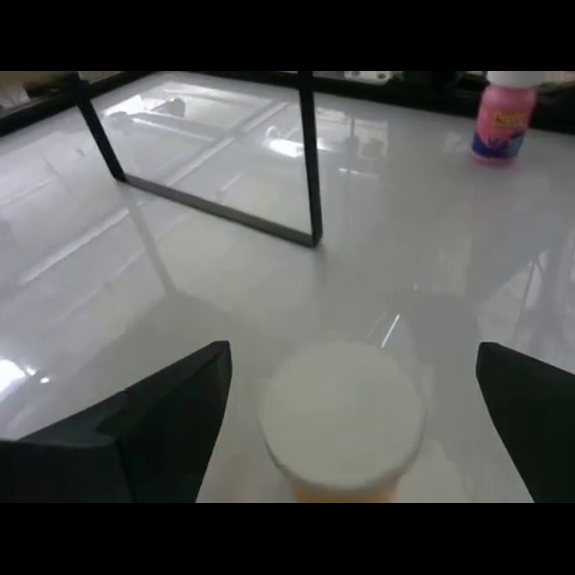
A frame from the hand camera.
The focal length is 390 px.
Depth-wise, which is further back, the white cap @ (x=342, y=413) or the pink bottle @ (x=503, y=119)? pink bottle
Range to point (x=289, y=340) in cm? 20.4
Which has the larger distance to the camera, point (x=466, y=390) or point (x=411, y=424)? point (x=466, y=390)
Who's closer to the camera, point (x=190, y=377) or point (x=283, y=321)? point (x=190, y=377)
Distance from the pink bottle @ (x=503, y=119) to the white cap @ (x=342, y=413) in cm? 27.7
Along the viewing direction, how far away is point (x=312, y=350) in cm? 12.0
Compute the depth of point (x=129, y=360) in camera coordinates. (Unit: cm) 20.8
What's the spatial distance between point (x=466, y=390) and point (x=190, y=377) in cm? 13.9
